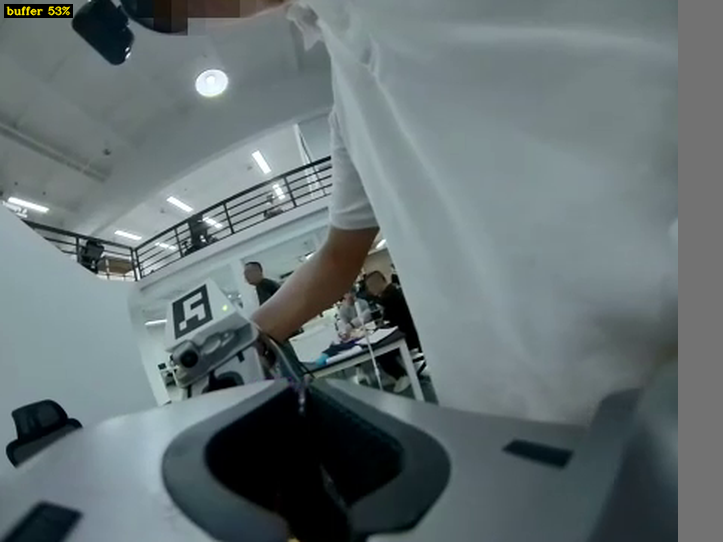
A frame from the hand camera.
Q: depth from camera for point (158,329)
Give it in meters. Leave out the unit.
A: 5.26
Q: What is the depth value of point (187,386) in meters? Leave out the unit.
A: 0.19
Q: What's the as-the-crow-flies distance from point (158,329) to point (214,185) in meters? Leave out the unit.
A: 4.61
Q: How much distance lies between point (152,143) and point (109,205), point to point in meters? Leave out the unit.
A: 2.00
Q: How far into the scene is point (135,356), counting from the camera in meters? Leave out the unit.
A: 1.82
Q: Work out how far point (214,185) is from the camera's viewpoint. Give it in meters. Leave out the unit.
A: 5.35
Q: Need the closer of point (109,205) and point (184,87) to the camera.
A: point (184,87)
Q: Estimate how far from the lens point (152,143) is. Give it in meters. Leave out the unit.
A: 3.45
